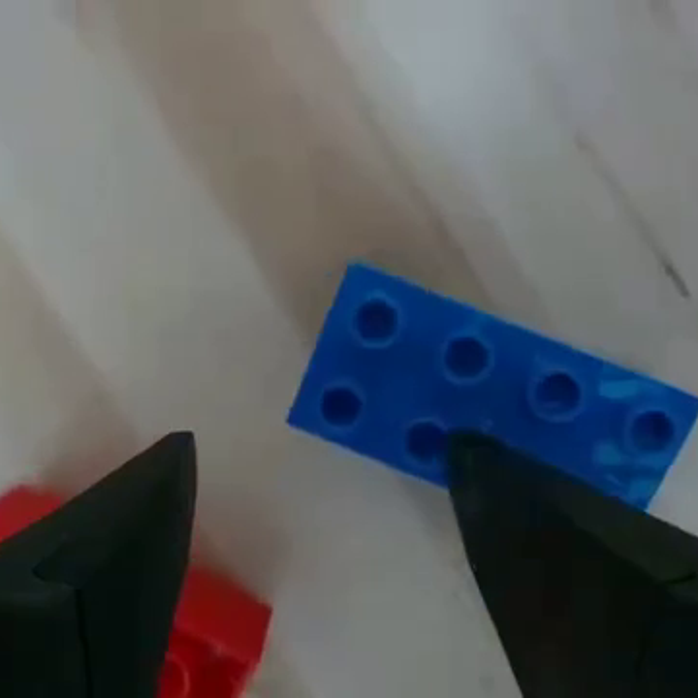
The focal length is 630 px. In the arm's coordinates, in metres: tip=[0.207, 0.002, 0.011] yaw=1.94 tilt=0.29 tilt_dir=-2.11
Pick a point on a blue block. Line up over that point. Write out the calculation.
Blue block: at (427, 369)
Going straight down, the gripper lands at: (333, 450)
Offset right in the image ≈ 0.016 m
Offset up in the image ≈ 0.015 m
Image right, in the arm's axes = (cos(yaw), sin(yaw)) = (cos(1.94), sin(1.94)) = (-0.361, 0.933)
Image up, in the arm's axes = (-sin(yaw), cos(yaw)) = (-0.933, -0.361)
Move = offset right · image right + offset up · image up = 0.016 · (-0.361, 0.933) + 0.015 · (-0.933, -0.361) = (-0.020, 0.010) m
Target = tip + move = (0.207, 0.002) + (-0.020, 0.010) = (0.187, 0.012) m
Length of the move = √((-0.020)² + 0.010²) = 0.022 m
Already lined up (within 0.02 m)? 0.022 ≥ 0.02, so no
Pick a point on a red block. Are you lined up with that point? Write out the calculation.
Red block: at (216, 642)
Going straight down, the gripper lands at: (333, 450)
Offset right in the image ≈ -0.021 m
Offset up in the image ≈ -0.039 m
Image right, in the arm's axes = (cos(yaw), sin(yaw)) = (cos(1.94), sin(1.94)) = (-0.361, 0.933)
Image up, in the arm's axes = (-sin(yaw), cos(yaw)) = (-0.933, -0.361)
Move = offset right · image right + offset up · image up = -0.021 · (-0.361, 0.933) + (-0.039) · (-0.933, -0.361) = (0.044, -0.006) m
Target = tip + move = (0.207, 0.002) + (0.044, -0.006) = (0.251, -0.004) m
Length of the move = √(0.044² + (-0.006)²) = 0.044 m
Lined up (within 0.02 m)? 0.044 ≥ 0.02, so no
